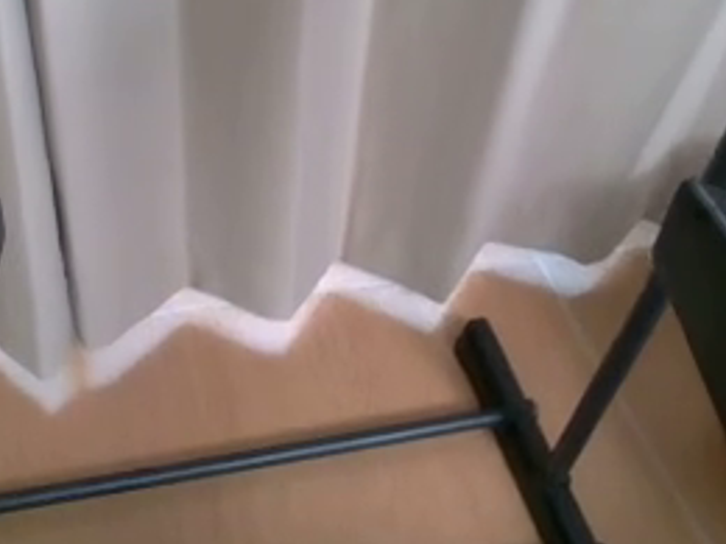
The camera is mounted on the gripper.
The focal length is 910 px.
Along the camera's viewing axis, the point at [582, 174] is 103.7 cm out.
Depth-wise, of the point at [15, 6] and the point at [96, 355], the nearer is the point at [15, 6].
Measured from the camera, the point at [291, 350] is 102.2 cm away.
Along the camera's viewing axis, the point at [445, 447] is 96.0 cm out.
The scene depth at the point at [643, 444] is 100.1 cm.
The point at [431, 403] is at a depth of 99.9 cm.
